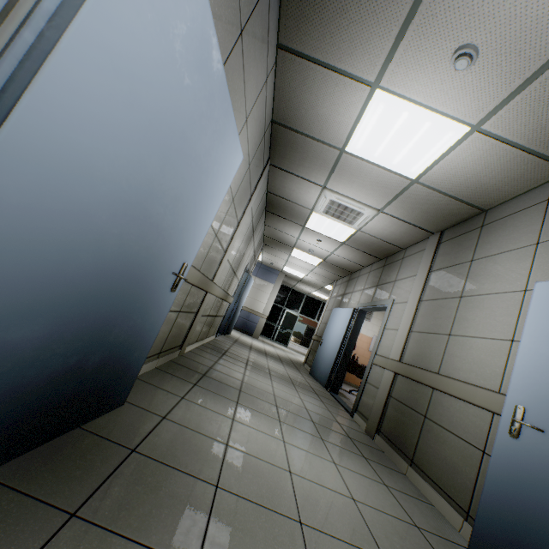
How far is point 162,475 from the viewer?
4.65 feet

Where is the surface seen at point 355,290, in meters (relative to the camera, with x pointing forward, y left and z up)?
(7.52, -2.22, -0.43)

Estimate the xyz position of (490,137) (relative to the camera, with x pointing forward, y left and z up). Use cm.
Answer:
(256, -201, 128)

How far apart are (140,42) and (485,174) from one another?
3438 mm

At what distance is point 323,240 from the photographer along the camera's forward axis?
6.83 meters

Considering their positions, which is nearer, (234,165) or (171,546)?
(171,546)

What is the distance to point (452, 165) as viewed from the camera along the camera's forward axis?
120 inches

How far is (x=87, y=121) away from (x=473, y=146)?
3.26 meters

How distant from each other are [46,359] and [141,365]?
2.92 feet

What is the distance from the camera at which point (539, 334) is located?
6.61ft

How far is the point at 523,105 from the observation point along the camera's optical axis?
2.20m

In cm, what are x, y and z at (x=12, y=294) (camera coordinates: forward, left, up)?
(84, 80, -6)

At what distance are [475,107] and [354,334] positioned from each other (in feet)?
16.6

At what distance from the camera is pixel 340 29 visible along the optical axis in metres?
2.21

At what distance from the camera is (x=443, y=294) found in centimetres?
367

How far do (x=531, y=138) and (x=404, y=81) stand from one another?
1.23 m

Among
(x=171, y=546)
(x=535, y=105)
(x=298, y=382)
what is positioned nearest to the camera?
(x=171, y=546)

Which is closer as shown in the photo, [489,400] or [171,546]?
[171,546]

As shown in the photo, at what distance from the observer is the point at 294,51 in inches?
101

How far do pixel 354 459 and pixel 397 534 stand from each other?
1.03 meters

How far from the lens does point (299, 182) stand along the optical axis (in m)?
4.68

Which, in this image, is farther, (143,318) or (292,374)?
(292,374)

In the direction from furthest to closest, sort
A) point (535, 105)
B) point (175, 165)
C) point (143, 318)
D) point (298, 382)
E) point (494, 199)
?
point (298, 382)
point (494, 199)
point (535, 105)
point (143, 318)
point (175, 165)
